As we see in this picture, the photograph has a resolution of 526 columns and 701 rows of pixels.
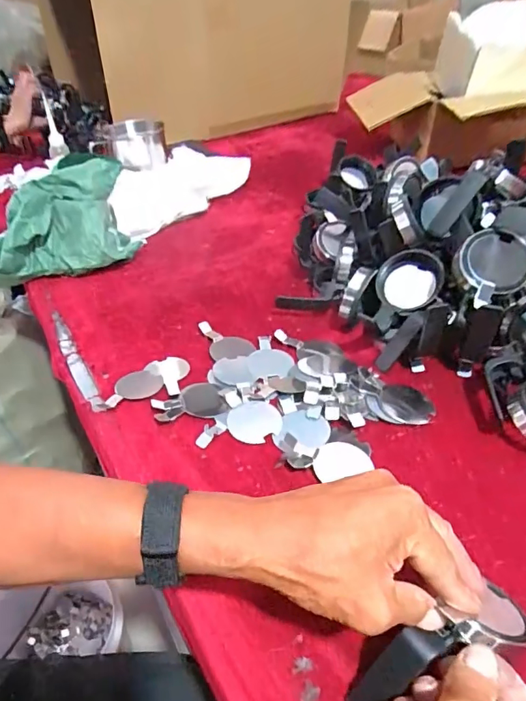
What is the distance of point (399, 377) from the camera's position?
582 mm

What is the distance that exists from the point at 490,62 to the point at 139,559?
110.5cm

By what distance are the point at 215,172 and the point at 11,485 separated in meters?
0.953

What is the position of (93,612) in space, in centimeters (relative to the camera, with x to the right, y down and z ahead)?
(-37.1, 57.7, 91.4)

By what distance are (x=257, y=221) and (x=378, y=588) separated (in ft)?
2.654

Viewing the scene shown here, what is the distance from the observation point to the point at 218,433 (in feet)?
1.596

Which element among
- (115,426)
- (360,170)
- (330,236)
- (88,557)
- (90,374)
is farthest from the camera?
(360,170)

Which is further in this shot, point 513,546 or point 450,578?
point 513,546

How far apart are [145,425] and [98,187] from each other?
485mm

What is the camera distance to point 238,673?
302 mm

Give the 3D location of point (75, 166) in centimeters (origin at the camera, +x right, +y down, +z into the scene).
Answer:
(-30.2, -28.6, 78.1)

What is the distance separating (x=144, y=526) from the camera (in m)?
0.258

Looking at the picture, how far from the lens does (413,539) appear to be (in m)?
0.261

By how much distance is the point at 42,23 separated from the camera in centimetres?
234.2

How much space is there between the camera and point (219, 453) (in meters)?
0.466

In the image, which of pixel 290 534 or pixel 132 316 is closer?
pixel 290 534

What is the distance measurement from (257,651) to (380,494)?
15.6 centimetres

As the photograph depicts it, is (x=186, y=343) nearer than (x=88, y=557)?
No

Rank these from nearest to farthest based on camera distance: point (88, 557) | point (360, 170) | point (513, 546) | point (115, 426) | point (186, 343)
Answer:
point (88, 557) → point (513, 546) → point (115, 426) → point (186, 343) → point (360, 170)

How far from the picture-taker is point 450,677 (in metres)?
0.256

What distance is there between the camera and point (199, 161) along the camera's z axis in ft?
3.753

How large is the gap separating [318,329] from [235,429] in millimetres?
214

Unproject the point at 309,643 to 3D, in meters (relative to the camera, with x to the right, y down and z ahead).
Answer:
(0.035, 0.214, 0.317)
